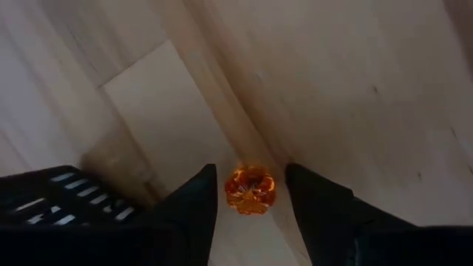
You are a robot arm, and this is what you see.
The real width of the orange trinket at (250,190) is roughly 0.022 m.
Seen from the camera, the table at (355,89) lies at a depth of 0.092 m.
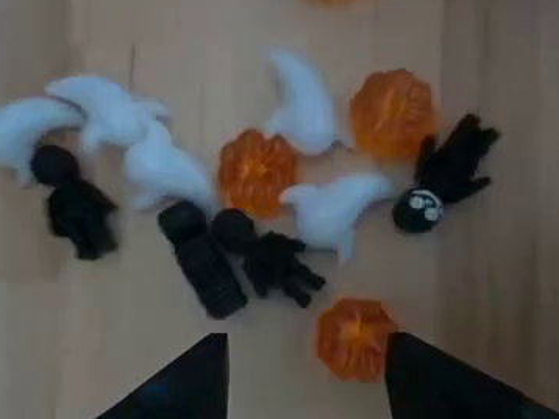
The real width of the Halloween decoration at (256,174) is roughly 0.021 m.
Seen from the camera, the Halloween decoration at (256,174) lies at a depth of 0.140 m.
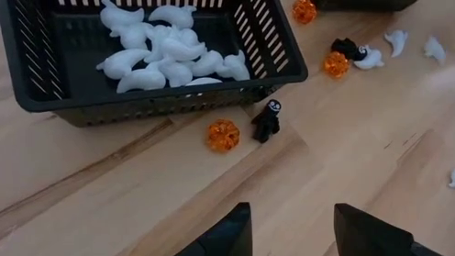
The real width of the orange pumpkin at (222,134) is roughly 0.023 m.
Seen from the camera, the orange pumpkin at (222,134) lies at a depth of 0.211 m.
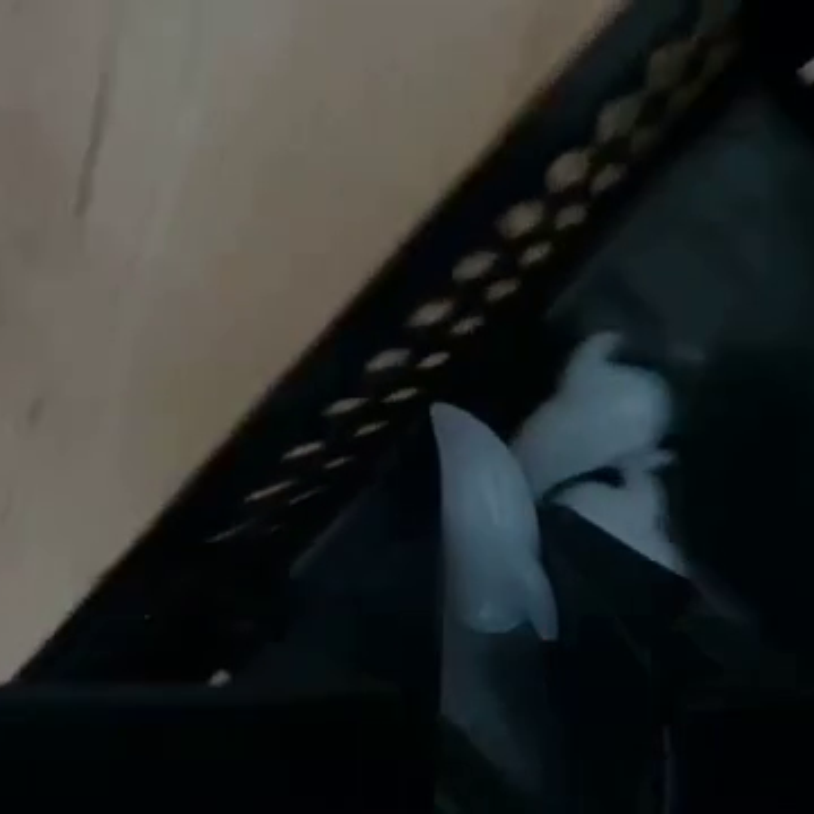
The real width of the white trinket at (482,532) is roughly 0.013 m.
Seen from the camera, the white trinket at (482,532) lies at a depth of 0.098 m.
